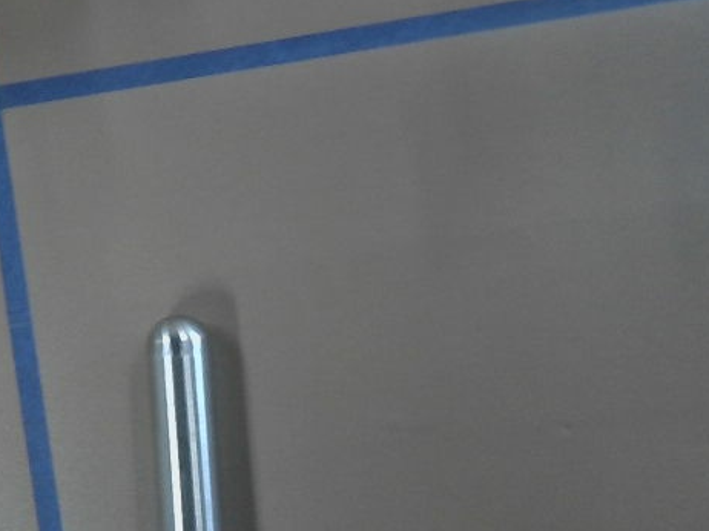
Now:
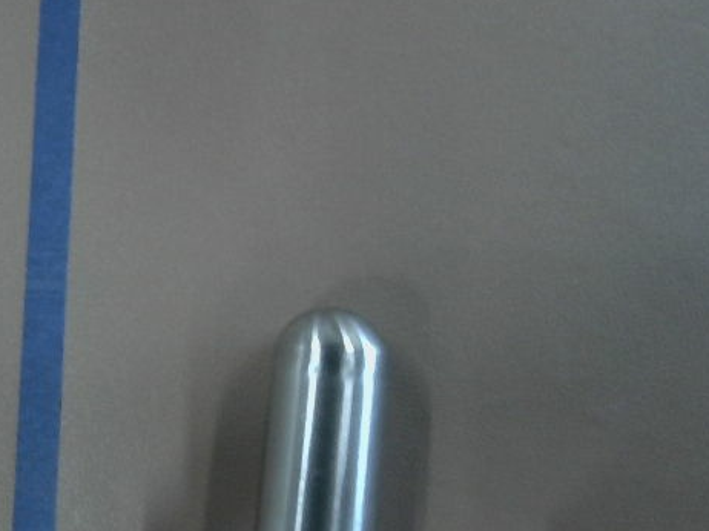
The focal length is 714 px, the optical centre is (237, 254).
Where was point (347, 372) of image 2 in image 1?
[184, 352]
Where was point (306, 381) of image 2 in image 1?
[163, 361]
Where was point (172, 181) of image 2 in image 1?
[79, 254]
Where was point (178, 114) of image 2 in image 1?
[76, 214]
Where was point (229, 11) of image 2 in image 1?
[94, 148]
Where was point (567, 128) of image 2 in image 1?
[297, 187]
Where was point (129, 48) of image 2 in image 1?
[41, 180]
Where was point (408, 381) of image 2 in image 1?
[229, 346]
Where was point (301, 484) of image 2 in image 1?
[170, 412]
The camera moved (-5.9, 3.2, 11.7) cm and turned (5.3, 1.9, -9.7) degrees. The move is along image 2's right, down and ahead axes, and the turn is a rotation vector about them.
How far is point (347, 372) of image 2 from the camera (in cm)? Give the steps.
Match in image 1: (184, 352)
Lens distortion: small
With the camera's turn undone = (184, 352) rotated by (-5.3, -1.9, 9.7) degrees = (137, 408)
Parallax in x = 137 − 347 = -210 px
Pixels from centre = 137 − 237 = -100 px
Depth = (focal length × move right − pixels from centre × move ahead) ÷ parallax = (714 × (-5.9) − (-100) × 11.7) ÷ (-210) = (-4212.6 − (-1170)) ÷ (-210) = -3042.6 ÷ (-210) = 14.5 cm
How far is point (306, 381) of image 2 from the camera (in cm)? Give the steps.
Match in image 1: (163, 361)
Lens distortion: small
With the camera's turn undone = (163, 361) rotated by (-5.3, -1.9, 9.7) degrees = (115, 414)
Parallax in x = 115 − 306 = -191 px
Pixels from centre = 115 − 237 = -122 px
Depth = (focal length × move right − pixels from centre × move ahead) ÷ parallax = (714 × (-5.9) − (-122) × 11.7) ÷ (-191) = (-4212.6 − (-1427.4)) ÷ (-191) = -2785.2 ÷ (-191) = 14.6 cm
